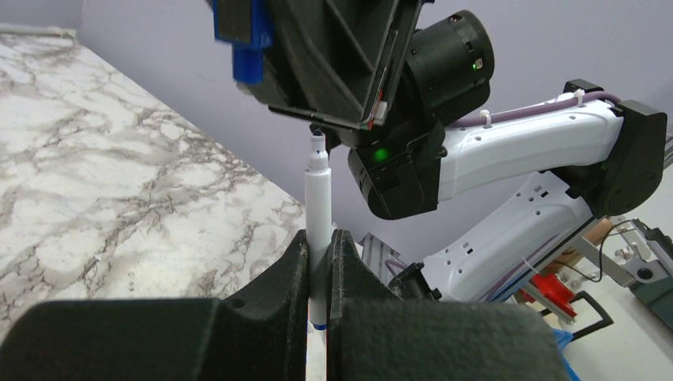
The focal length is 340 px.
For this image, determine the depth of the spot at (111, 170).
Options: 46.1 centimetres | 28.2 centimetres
46.1 centimetres
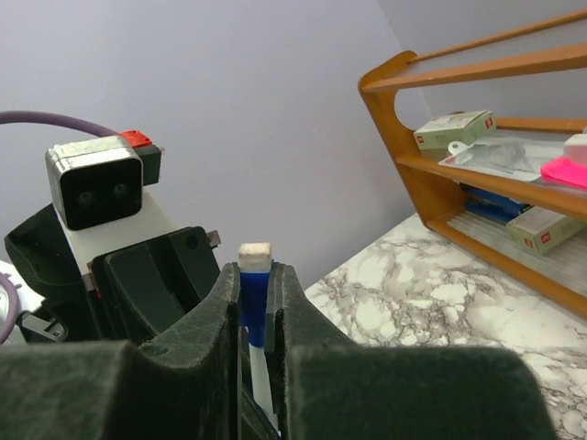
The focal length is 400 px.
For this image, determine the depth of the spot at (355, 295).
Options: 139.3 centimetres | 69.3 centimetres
69.3 centimetres
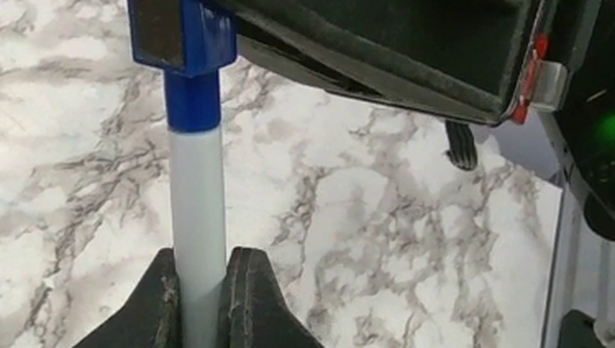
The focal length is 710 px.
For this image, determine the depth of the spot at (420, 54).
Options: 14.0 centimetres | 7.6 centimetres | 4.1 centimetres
14.0 centimetres
